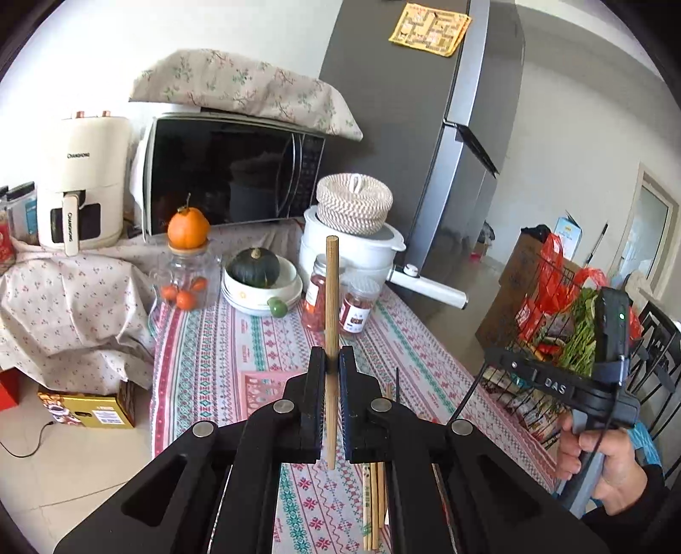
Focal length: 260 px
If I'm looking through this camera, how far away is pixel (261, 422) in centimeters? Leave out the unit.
7
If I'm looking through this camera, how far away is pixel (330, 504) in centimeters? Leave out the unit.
24
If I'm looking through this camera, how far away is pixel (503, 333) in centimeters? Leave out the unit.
106
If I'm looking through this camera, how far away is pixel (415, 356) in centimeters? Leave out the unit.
53
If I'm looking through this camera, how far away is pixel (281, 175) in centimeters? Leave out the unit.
63
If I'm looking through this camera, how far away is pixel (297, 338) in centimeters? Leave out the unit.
50
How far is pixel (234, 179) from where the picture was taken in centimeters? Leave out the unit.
53
